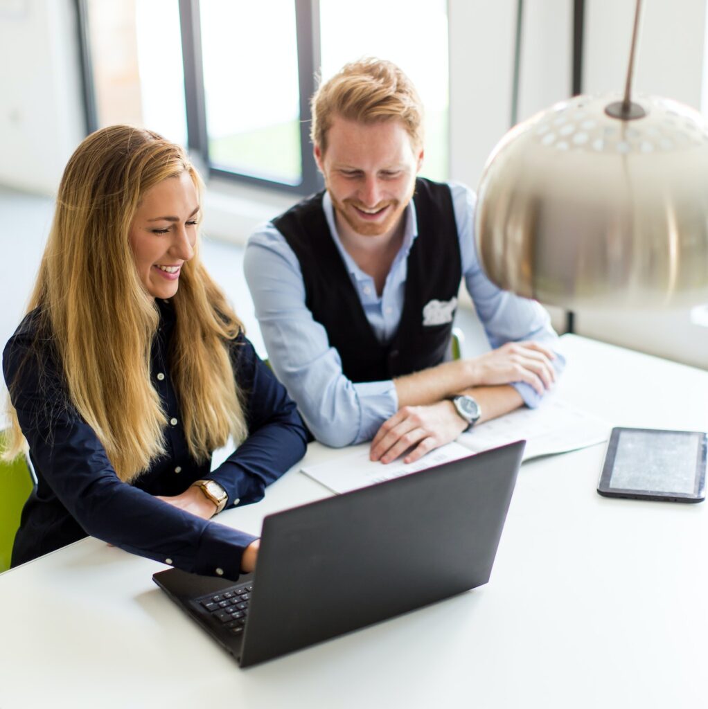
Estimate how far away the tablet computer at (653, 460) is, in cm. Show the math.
Opposite edges: (604, 462), (707, 468)
True size ~ 18.8 cm
Size in the image = sqrt((707 - 604)**2 + (468 - 462)**2) = 103 px
Focal length ~ 980 px
Depth = focal length * true size / size in the image = 980 * 18.8 / 103 = 178.9 cm
